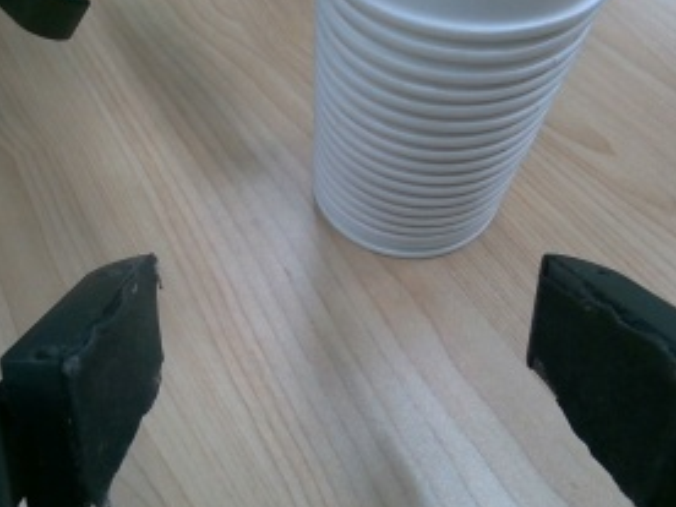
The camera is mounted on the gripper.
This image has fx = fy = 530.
So which is further, the spot at (216, 442) or the spot at (211, 94)?
spot at (211, 94)
How much is the distance from the spot at (197, 326) to the spot at (657, 260)? (Unit: centimetres) Digits only.
16.6
If I'm looking through this camera, how far away is the spot at (143, 491)? (Unit: centimetres) Digits only.
15.0
